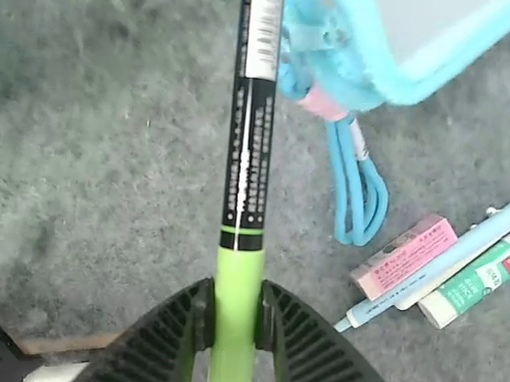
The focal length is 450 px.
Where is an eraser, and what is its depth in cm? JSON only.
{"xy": [402, 256], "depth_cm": 24.4}
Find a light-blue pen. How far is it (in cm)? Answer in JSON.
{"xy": [478, 238], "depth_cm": 25.2}
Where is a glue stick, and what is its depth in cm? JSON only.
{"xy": [486, 272], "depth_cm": 25.0}
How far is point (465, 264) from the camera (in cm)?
25.5
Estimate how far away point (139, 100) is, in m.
0.223
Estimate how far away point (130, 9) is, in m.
0.216
